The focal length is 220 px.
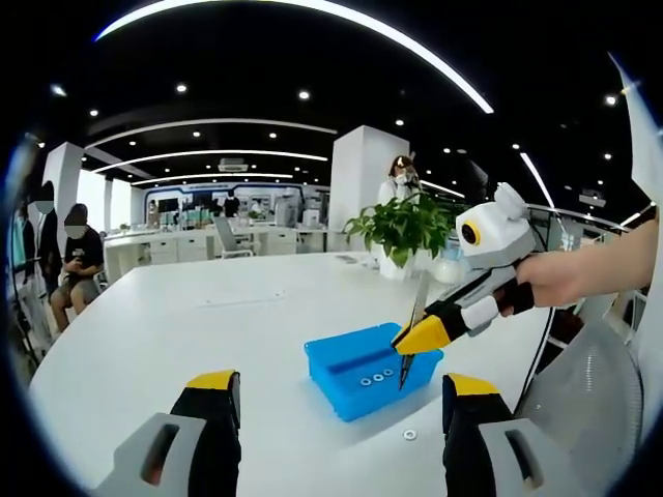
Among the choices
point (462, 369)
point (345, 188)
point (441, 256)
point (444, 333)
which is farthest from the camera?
point (345, 188)

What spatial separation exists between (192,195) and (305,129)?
10.664 feet

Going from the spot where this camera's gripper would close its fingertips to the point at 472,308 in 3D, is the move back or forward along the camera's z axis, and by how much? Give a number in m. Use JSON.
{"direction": "forward", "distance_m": 0.044}

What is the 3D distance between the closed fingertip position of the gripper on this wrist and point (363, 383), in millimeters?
198

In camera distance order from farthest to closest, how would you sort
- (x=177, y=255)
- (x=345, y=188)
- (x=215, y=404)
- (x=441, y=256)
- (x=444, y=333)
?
1. (x=345, y=188)
2. (x=177, y=255)
3. (x=441, y=256)
4. (x=444, y=333)
5. (x=215, y=404)

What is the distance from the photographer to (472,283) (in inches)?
8.09

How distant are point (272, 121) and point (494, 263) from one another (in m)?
4.064

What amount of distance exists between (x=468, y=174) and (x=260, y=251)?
261.8 cm

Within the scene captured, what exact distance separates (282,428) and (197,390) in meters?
0.186

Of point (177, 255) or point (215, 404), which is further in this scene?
point (177, 255)

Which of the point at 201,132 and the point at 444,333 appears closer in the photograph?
the point at 444,333

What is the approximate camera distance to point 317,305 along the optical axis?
55.4 centimetres

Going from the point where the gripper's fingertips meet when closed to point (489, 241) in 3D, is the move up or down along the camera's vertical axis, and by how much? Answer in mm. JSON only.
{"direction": "up", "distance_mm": 86}

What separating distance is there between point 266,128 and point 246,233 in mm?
2432

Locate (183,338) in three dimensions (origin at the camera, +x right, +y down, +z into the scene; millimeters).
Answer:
(-320, 136, 337)

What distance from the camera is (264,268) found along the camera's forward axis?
874 millimetres

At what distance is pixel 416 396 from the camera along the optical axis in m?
0.261

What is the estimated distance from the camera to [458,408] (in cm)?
6.9

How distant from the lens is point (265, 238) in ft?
8.921

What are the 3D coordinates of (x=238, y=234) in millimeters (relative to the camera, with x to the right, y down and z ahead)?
(-1313, -448, 2487)

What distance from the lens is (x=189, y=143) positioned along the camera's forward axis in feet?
10.373

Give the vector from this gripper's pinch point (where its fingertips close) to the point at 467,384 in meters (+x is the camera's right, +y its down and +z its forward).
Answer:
(0.058, -0.002, -0.031)

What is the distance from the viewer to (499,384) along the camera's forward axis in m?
0.254

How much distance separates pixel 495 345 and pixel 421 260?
89.9 centimetres

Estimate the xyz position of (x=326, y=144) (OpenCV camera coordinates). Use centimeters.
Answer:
(-37.8, -282.7, 431.3)

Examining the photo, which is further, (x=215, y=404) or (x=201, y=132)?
(x=201, y=132)

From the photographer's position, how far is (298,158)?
4786 millimetres
